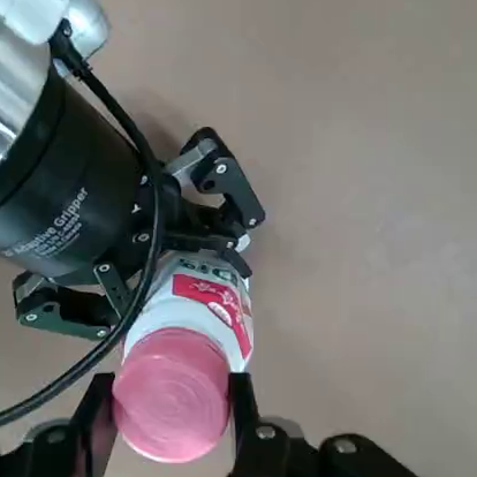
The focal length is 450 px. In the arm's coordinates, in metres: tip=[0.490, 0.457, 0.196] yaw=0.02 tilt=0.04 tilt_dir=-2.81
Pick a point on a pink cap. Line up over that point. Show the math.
Pink cap: at (171, 387)
Where the gripper would land: (175, 390)
Gap right in the picture ≈ 0.000 m
Gap up in the picture ≈ 0.009 m
Picture right, in the arm's axes = (cos(yaw), sin(yaw)) = (cos(0.02), sin(0.02)) = (1.000, 0.020)
Picture up, in the arm's axes = (-sin(yaw), cos(yaw)) = (-0.020, 1.000)
Move = gap right × picture right + gap up × picture up = 0.000 × (1.000, 0.020) + 0.009 × (-0.020, 1.000) = (0.000, 0.009) m
New position = tip + move = (0.490, 0.457) + (0.000, 0.009) = (0.490, 0.466) m
Distance to move = √(0.000² + 0.009²) = 0.009 m
Lined up already (within 0.02 m)? 0.009 < 0.02, so yes
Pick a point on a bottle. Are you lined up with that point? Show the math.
Bottle: at (191, 337)
Where the gripper would land: (175, 390)
Gap right in the picture ≈ 0.006 m
Gap up in the picture ≈ 0.020 m
Picture right, in the arm's axes = (cos(yaw), sin(yaw)) = (cos(0.02), sin(0.02)) = (1.000, 0.020)
Picture up, in the arm's axes = (-sin(yaw), cos(yaw)) = (-0.020, 1.000)
Move = gap right × picture right + gap up × picture up = 0.006 × (1.000, 0.020) + 0.020 × (-0.020, 1.000) = (0.006, 0.020) m
New position = tip + move = (0.490, 0.457) + (0.006, 0.020) = (0.496, 0.477) m
Distance to move = √(0.006² + 0.020²) = 0.021 m
Lined up (within 0.02 m)? 0.021 ≥ 0.02, so no
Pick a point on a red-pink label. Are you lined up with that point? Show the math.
Red-pink label: at (217, 296)
Where the gripper would land: (175, 390)
Gap right in the picture ≈ 0.014 m
Gap up in the picture ≈ 0.024 m
Picture right, in the arm's axes = (cos(yaw), sin(yaw)) = (cos(0.02), sin(0.02)) = (1.000, 0.020)
Picture up, in the arm's axes = (-sin(yaw), cos(yaw)) = (-0.020, 1.000)
Move = gap right × picture right + gap up × picture up = 0.014 × (1.000, 0.020) + 0.024 × (-0.020, 1.000) = (0.014, 0.024) m
New position = tip + move = (0.490, 0.457) + (0.014, 0.024) = (0.504, 0.481) m
Distance to move = √(0.014² + 0.024²) = 0.028 m
Lined up (within 0.02 m)? 0.028 ≥ 0.02, so no
